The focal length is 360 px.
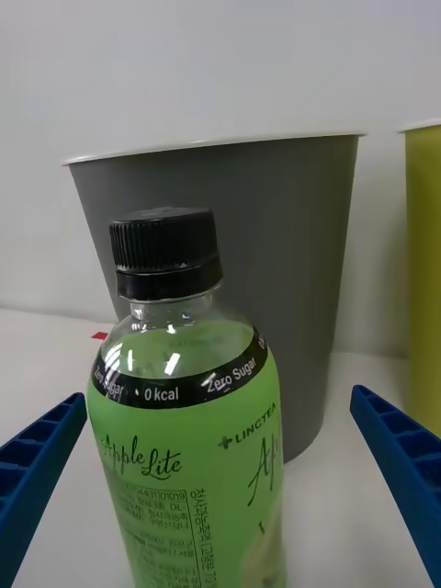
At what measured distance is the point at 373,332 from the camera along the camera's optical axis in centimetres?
39.6

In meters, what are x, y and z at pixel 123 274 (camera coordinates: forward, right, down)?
(0.097, -0.026, -0.006)

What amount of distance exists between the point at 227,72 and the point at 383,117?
151mm

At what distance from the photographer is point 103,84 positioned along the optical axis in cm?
39.1

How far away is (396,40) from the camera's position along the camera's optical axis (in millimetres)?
288

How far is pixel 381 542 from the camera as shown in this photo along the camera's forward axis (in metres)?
0.211

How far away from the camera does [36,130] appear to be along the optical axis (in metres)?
0.446

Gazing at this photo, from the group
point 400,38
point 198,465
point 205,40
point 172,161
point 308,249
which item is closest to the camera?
point 198,465

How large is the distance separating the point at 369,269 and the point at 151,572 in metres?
0.332

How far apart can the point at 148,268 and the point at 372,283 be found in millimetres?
335

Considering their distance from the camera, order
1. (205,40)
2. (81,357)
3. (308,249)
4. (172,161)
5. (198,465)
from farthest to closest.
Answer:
(81,357) → (205,40) → (308,249) → (172,161) → (198,465)

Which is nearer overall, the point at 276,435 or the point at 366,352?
the point at 276,435

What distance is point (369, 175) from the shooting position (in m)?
0.335

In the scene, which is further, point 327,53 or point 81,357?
point 81,357

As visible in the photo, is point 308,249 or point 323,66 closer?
point 308,249

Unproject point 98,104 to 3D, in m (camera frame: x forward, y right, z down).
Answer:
(0.403, -0.136, -0.215)

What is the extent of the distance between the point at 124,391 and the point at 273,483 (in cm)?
5.9

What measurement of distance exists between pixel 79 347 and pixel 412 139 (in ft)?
1.436

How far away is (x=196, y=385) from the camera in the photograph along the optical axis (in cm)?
9.2

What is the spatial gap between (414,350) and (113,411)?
0.239 meters

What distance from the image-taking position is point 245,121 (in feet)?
1.166

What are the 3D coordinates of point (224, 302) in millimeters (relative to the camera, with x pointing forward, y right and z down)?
(212, 3, 5)

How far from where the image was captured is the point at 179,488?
96 mm
